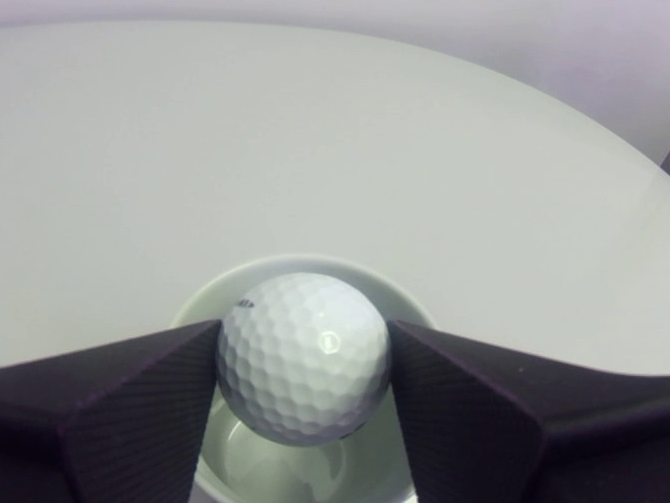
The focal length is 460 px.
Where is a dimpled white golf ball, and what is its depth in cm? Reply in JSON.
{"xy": [302, 348], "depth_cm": 11.6}
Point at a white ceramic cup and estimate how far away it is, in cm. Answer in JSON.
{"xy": [329, 486], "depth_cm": 17.2}
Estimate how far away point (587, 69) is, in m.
0.56
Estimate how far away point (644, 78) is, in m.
0.56
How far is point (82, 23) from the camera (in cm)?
49.1
